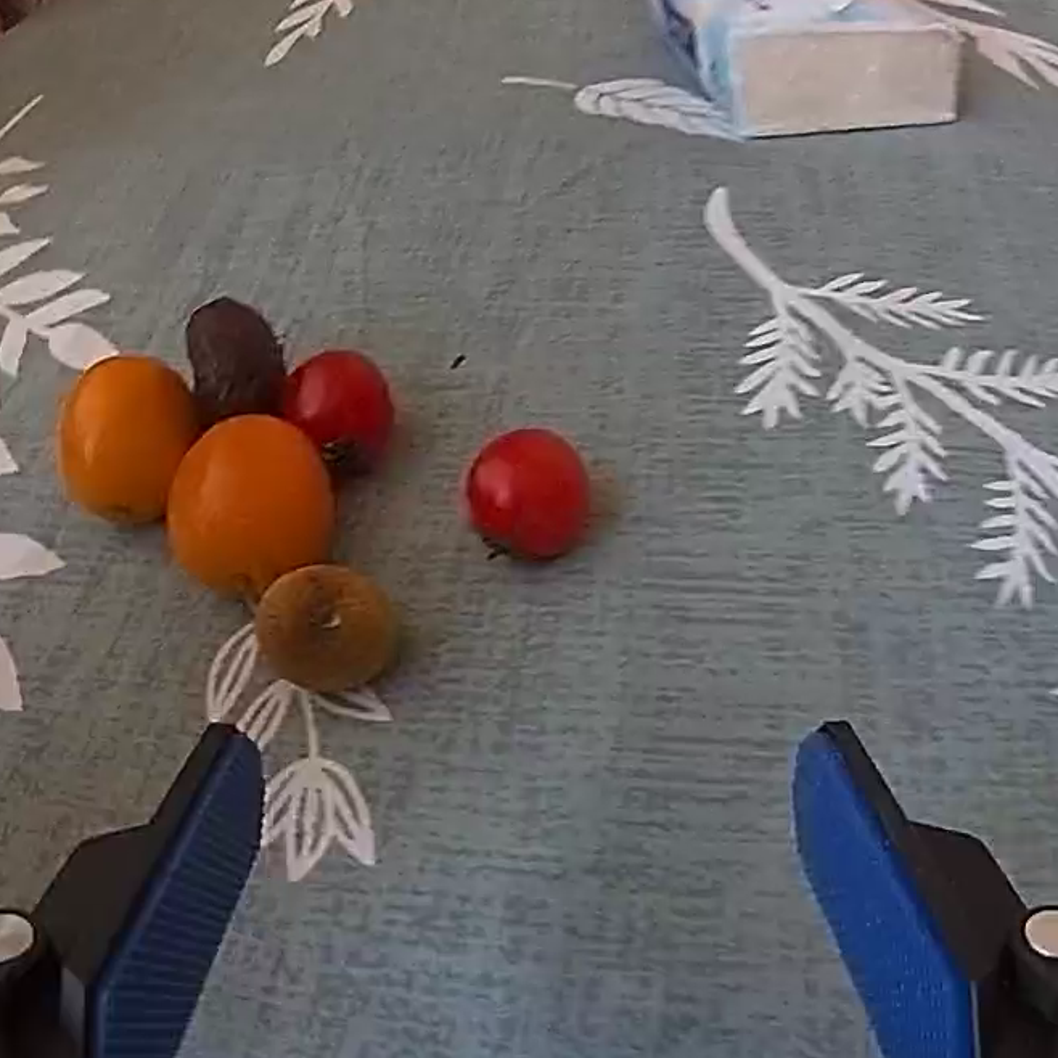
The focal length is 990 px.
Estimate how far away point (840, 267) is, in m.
0.272
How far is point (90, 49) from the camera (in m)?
0.485
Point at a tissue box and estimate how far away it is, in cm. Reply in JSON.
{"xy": [785, 65], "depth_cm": 31.2}
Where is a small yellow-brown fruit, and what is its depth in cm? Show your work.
Pixel: (320, 624)
Edge pixels: (256, 628), (399, 628)
Apparent span = 399 − 256 = 143 px
Real span ≈ 2.8 cm
Distance from the camera = focal length × real span ÷ apparent span = 990 × 2.8 ÷ 143 = 19.4 cm
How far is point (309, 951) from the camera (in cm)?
15.6
